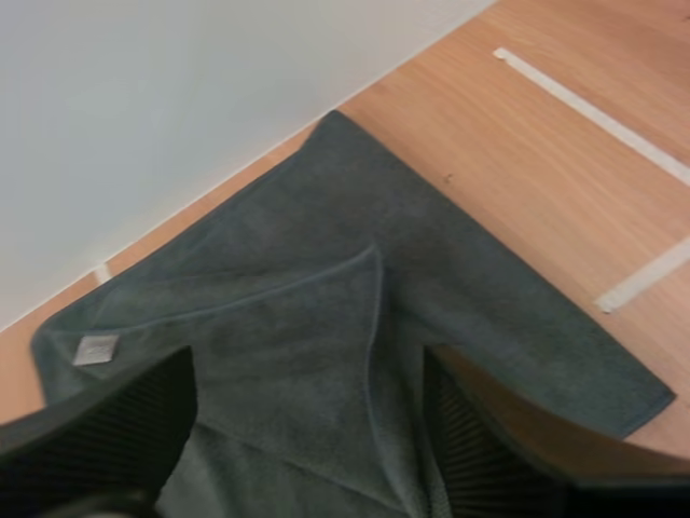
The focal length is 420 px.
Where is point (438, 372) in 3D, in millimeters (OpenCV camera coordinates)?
(21, 29, 105)

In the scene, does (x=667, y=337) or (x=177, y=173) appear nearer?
(x=667, y=337)

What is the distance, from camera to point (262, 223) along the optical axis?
37.3cm

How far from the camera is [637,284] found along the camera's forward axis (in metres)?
0.28

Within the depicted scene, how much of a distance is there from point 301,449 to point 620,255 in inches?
10.18

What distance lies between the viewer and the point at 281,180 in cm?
38.9

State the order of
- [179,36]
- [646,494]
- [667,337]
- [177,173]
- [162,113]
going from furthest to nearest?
[177,173] > [162,113] > [179,36] > [667,337] > [646,494]

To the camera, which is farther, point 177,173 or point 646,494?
point 177,173

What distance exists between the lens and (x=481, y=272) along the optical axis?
30.7 centimetres

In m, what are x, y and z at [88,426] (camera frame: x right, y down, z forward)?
(-0.048, 0.031, 0.076)

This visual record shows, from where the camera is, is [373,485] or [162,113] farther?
[162,113]

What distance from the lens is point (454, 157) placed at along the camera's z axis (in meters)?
0.36

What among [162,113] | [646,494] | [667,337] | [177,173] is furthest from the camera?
[177,173]

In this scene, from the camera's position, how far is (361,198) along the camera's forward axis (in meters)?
0.36

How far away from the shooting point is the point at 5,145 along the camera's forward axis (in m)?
0.29

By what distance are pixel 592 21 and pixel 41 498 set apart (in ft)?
1.62

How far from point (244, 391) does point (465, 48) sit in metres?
0.37

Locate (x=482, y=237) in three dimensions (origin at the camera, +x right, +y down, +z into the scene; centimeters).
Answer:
(9.9, -1.4, 31.9)

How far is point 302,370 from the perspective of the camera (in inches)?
12.07

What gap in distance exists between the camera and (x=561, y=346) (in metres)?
0.27

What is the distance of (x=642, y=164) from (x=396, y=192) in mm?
188

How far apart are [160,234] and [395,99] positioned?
0.861ft

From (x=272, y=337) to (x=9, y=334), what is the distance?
0.905ft
